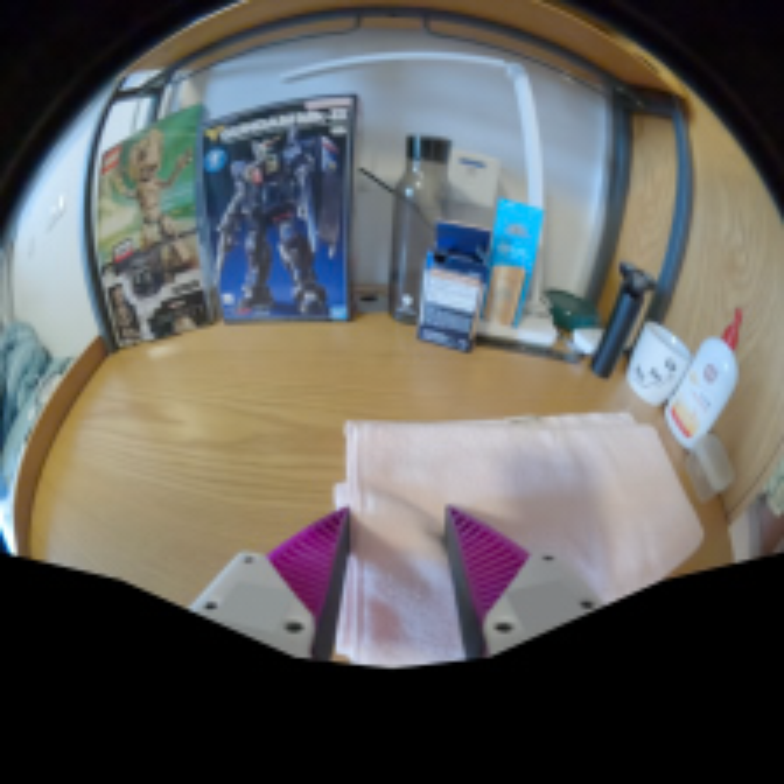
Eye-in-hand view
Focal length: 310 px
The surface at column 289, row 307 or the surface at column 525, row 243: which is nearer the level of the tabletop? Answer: surface at column 289, row 307
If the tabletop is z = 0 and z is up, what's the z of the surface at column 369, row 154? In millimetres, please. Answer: 234
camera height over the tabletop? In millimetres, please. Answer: 204
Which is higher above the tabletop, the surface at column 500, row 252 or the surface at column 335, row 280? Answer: surface at column 500, row 252
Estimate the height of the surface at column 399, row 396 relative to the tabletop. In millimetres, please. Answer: 0
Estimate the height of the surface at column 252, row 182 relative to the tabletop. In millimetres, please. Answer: 202
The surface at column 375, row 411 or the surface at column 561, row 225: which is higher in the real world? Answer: surface at column 561, row 225
